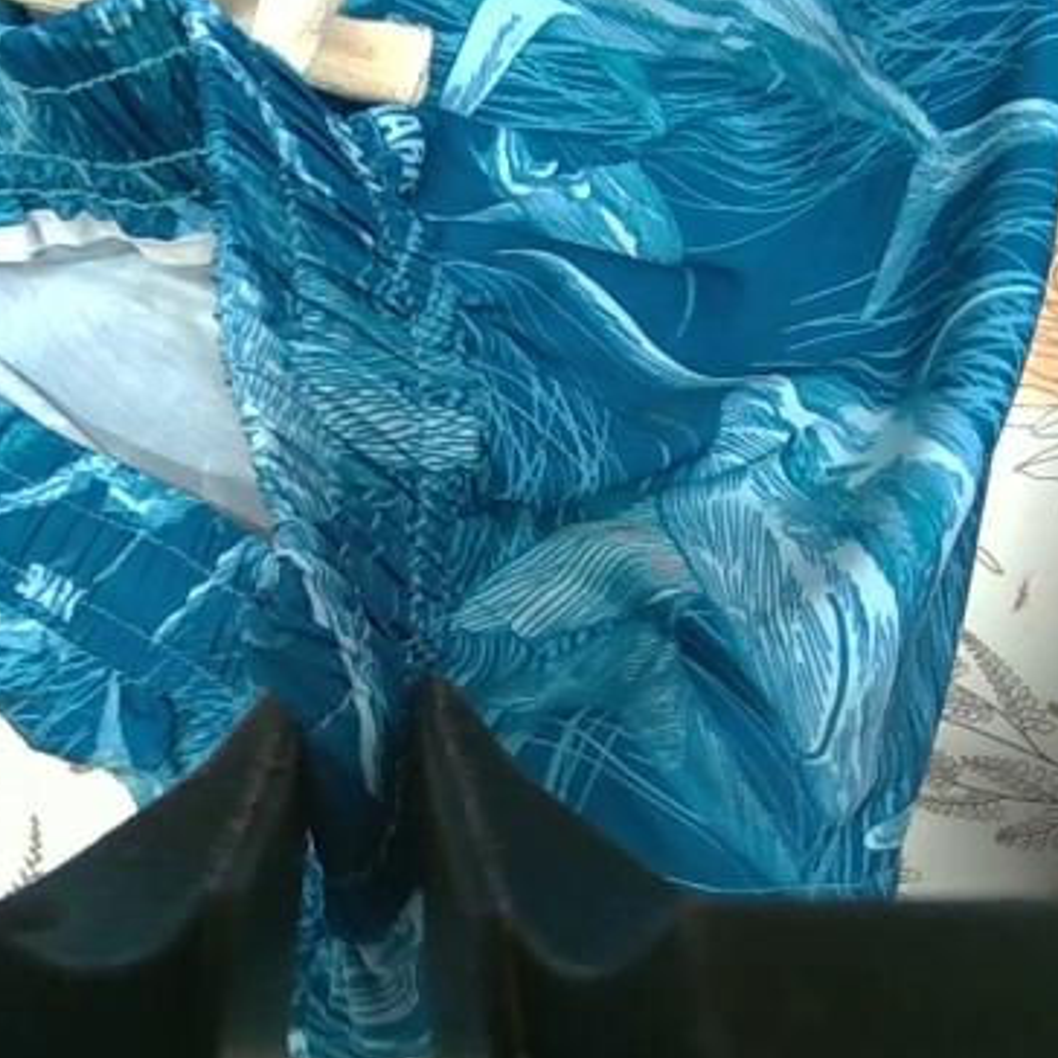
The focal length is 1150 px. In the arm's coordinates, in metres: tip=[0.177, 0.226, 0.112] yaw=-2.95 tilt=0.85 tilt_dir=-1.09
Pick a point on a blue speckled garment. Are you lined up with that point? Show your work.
Blue speckled garment: pixel (626, 344)
Spot straight below the gripper: (510, 618)
Offset right in the picture ≈ 0.027 m
Offset up in the picture ≈ 0.052 m
Picture right, in the arm's axes = (cos(yaw), sin(yaw)) = (cos(-2.95), sin(-2.95)) = (-0.982, -0.190)
Picture up, in the arm's axes = (-sin(yaw), cos(yaw)) = (0.190, -0.982)
Move = offset right × picture right + offset up × picture up = 0.027 × (-0.982, -0.190) + 0.052 × (0.190, -0.982) = (-0.017, -0.056) m
Target = tip + move = (0.177, 0.226) + (-0.017, -0.056) = (0.160, 0.170) m
Length of the move = √((-0.017)² + (-0.056)²) = 0.059 m
Lined up (within 0.02 m)? 0.059 ≥ 0.02, so no
